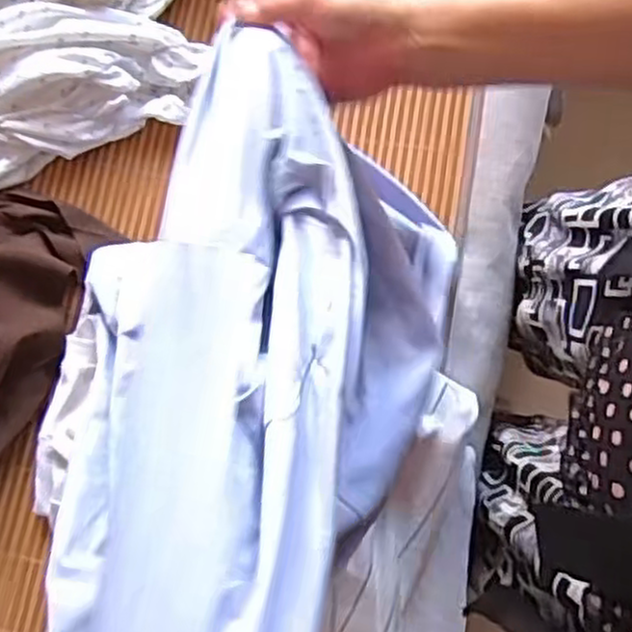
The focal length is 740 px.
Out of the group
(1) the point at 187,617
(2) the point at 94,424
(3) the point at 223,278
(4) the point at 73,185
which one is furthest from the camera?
(4) the point at 73,185

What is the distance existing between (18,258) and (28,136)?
0.107 metres

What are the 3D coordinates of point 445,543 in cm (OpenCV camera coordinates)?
(9.8, 17.2, 61.8)

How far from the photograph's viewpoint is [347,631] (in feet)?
1.792

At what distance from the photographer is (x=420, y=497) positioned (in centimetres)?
57.1

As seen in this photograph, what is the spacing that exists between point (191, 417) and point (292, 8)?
0.231 m

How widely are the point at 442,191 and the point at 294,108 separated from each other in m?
0.261

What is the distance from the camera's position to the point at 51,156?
0.617m

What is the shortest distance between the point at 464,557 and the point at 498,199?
285 millimetres

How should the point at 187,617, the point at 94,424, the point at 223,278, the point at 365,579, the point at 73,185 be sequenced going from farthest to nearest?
the point at 73,185 > the point at 365,579 > the point at 94,424 > the point at 223,278 > the point at 187,617

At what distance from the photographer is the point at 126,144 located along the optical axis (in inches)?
24.62

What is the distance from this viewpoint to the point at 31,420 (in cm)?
59.2

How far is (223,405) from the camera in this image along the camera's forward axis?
13.97 inches

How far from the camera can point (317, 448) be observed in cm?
34.6

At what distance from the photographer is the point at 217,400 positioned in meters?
0.357

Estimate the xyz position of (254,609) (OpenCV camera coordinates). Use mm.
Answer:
(-25, 113, 313)

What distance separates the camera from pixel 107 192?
62.0cm

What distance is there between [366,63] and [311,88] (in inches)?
1.62

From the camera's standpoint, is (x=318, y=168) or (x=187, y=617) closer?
(x=187, y=617)

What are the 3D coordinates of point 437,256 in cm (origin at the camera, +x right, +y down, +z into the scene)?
(8.8, -4.5, 55.2)

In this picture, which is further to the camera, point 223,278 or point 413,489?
point 413,489

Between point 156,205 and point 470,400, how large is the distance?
0.296 meters

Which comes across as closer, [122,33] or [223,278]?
[223,278]
